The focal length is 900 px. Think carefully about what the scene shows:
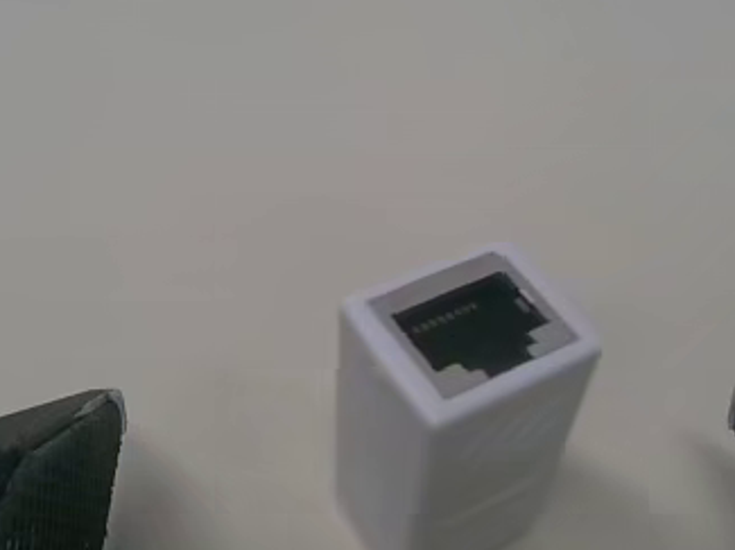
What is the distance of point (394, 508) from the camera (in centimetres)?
9.4

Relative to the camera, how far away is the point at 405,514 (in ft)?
0.301

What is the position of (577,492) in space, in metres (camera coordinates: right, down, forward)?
(0.027, 0.028, 0.112)

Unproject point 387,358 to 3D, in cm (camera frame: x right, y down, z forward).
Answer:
(0.2, 0.8, 8.6)

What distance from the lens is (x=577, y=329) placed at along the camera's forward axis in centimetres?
8.9

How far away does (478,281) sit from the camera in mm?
95

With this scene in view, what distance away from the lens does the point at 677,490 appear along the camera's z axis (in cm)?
11.3

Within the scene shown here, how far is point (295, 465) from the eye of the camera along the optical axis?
0.370ft

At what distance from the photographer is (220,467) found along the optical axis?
0.111m

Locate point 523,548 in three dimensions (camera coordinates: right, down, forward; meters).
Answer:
(0.019, 0.034, 0.108)

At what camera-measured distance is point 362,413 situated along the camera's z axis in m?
0.094

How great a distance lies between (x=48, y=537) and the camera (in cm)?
7.4
